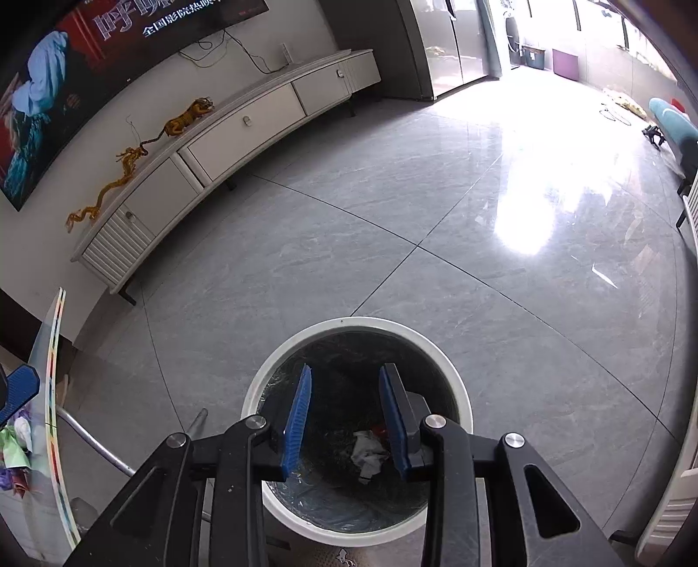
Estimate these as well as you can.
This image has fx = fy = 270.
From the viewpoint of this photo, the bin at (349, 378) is 38 cm away.
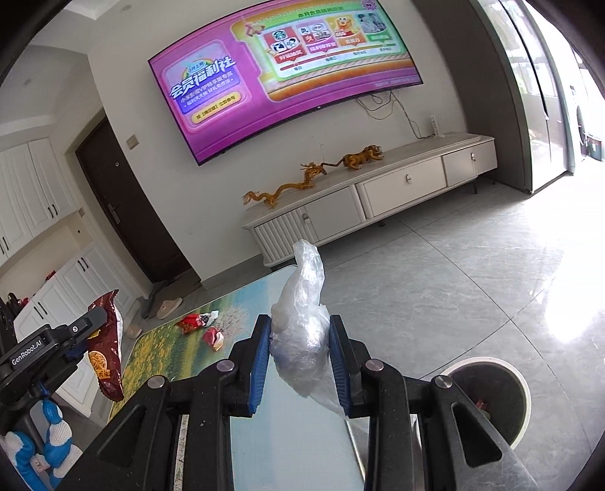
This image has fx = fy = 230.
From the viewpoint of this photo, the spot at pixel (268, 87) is 102 cm away.
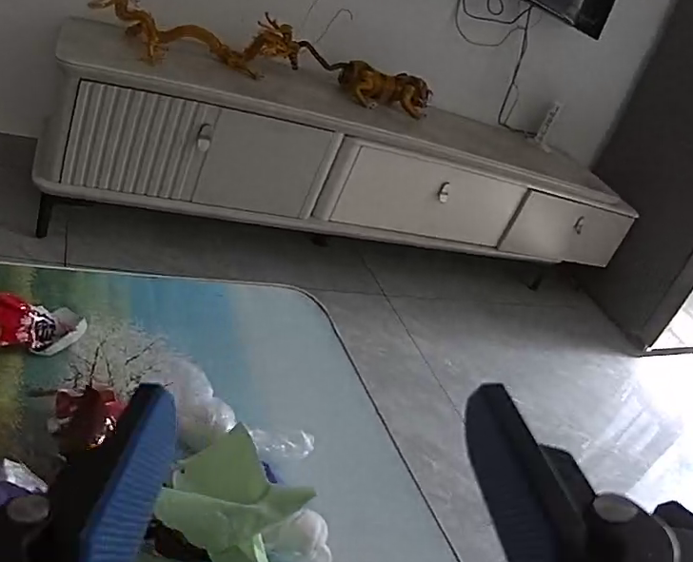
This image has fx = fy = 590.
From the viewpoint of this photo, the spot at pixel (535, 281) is 192 cm away.
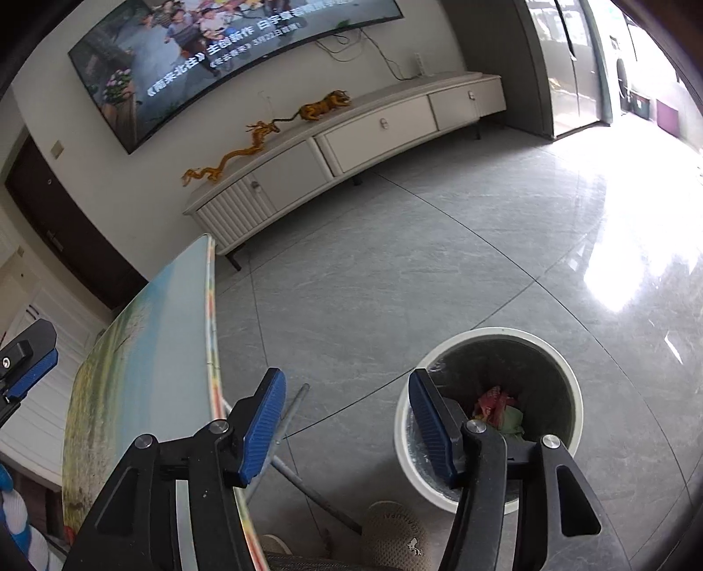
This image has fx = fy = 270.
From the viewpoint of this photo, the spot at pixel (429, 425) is 8 cm away.
